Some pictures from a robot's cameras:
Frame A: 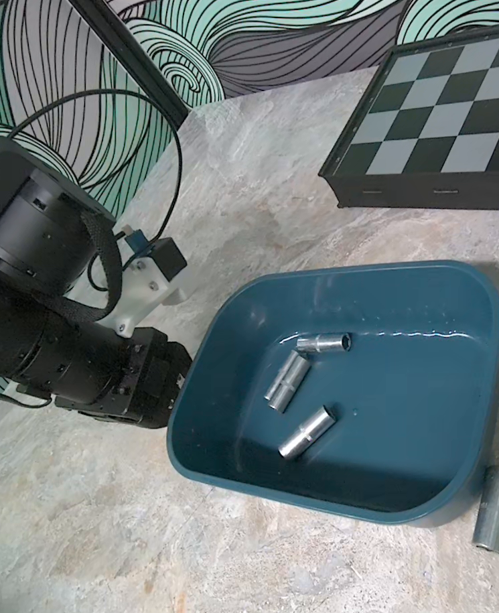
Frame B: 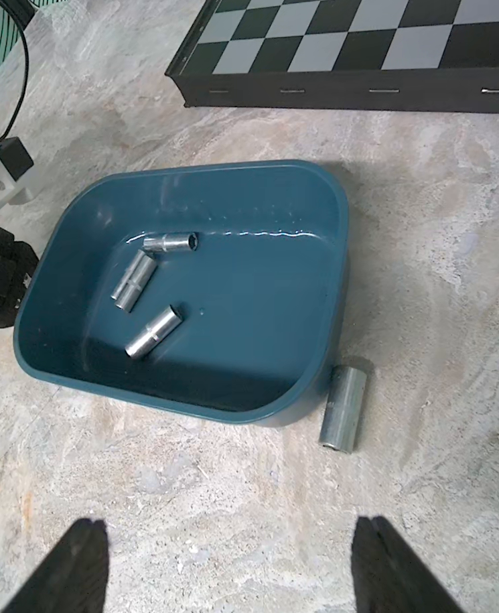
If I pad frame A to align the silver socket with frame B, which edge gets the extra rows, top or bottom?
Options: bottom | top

bottom

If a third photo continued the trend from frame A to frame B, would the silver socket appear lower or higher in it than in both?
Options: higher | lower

higher

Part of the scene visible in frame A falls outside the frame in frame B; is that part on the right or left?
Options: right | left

left

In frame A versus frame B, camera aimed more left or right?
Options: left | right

left

